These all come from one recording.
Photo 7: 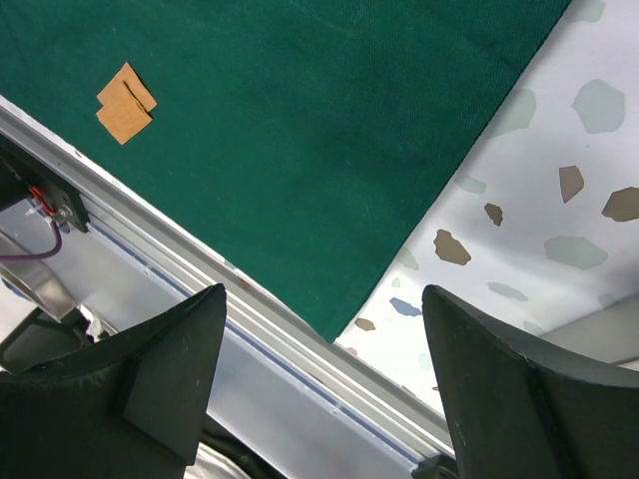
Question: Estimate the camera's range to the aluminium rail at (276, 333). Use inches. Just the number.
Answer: 13.3

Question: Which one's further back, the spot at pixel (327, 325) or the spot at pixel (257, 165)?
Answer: spot at pixel (327, 325)

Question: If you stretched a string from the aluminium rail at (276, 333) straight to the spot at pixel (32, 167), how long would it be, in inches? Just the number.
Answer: 11.8

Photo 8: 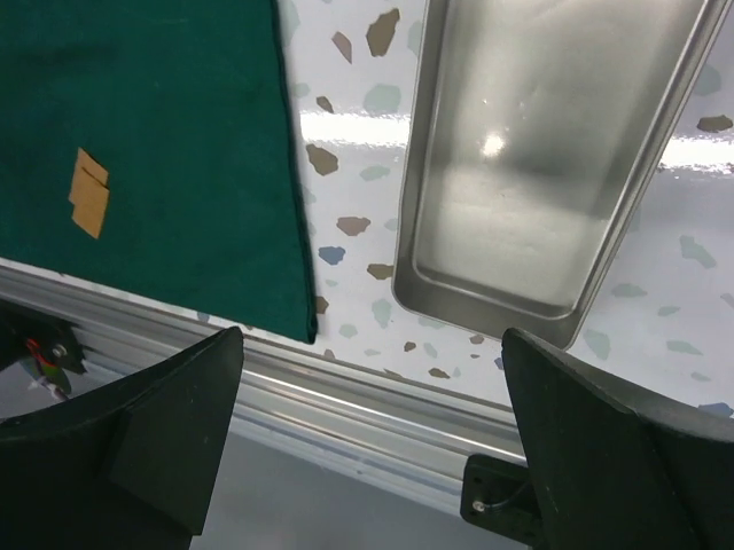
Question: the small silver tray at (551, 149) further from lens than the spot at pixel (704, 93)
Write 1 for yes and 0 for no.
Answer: 1

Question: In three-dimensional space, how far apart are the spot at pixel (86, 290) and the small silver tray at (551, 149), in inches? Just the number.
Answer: 16.3

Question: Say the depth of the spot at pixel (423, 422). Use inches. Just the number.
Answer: 12.3

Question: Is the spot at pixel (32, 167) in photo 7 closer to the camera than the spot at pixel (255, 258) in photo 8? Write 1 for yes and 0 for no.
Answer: 0

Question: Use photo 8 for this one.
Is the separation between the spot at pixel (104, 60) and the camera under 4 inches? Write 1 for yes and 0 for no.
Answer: 0

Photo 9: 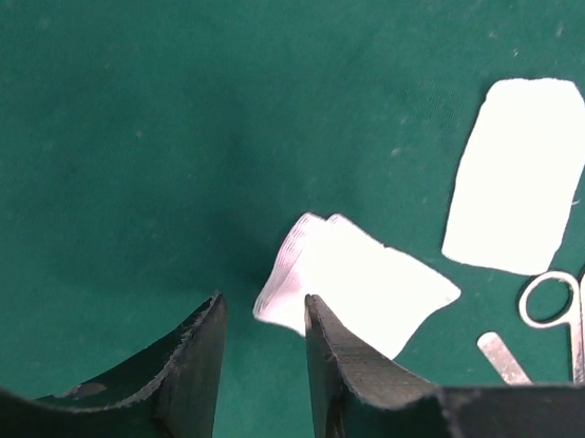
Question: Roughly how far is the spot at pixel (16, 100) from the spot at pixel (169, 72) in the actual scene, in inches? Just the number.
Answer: 1.9

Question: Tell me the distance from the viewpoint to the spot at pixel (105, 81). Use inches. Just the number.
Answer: 5.0

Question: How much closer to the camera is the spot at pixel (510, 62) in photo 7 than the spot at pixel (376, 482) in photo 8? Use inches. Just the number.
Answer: 10.2

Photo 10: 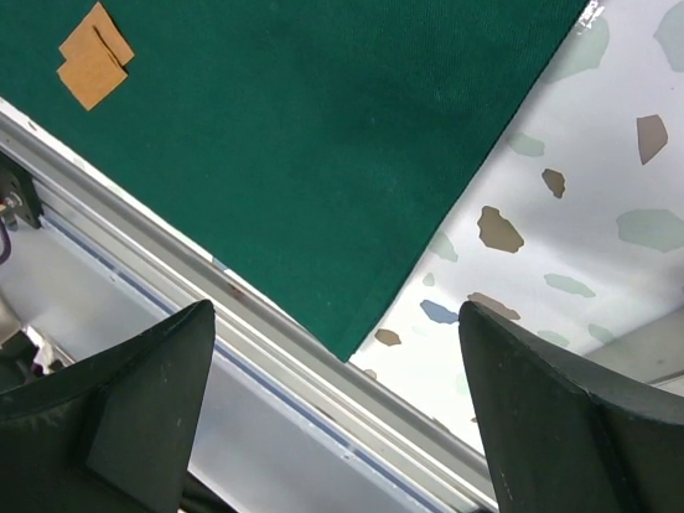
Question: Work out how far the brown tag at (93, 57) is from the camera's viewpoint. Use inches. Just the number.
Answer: 9.2

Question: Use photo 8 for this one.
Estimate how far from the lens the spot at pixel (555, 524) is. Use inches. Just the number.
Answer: 4.2

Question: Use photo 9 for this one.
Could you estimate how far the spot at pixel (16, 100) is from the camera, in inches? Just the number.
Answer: 5.0

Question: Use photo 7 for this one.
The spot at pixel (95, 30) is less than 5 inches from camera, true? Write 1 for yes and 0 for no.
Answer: 0

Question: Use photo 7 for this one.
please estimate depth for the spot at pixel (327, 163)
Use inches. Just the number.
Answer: 6.8

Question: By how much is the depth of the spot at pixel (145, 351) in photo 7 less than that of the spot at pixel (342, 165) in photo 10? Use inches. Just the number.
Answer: 4.1

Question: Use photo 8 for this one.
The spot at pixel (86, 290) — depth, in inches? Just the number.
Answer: 16.3

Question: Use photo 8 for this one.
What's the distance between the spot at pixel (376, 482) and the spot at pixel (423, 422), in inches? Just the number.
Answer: 3.6

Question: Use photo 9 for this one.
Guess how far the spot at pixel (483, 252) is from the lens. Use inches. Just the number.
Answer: 6.5

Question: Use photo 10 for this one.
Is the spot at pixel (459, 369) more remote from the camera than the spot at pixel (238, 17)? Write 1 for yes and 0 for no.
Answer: 1

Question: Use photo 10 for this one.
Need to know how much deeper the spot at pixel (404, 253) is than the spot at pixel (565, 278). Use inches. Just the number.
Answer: 1.2

